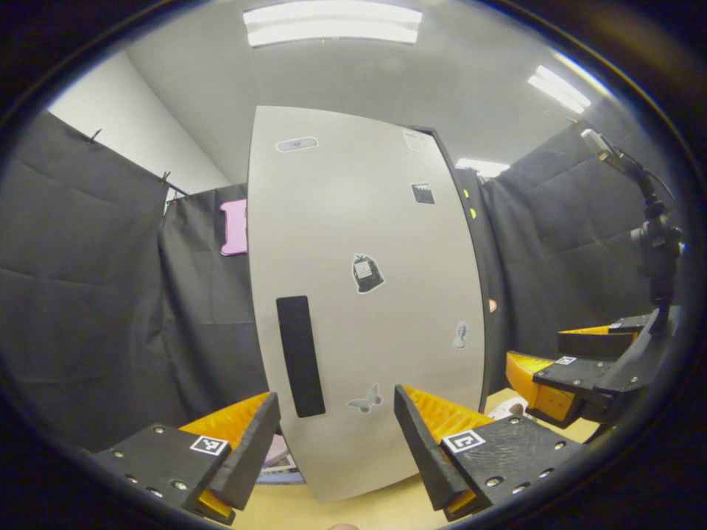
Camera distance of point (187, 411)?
69.2 cm.

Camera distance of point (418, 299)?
32.9 cm.

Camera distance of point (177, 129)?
146.1 cm.

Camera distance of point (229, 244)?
102.3 cm.

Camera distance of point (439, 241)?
37.0 cm.

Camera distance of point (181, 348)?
79.4 cm.

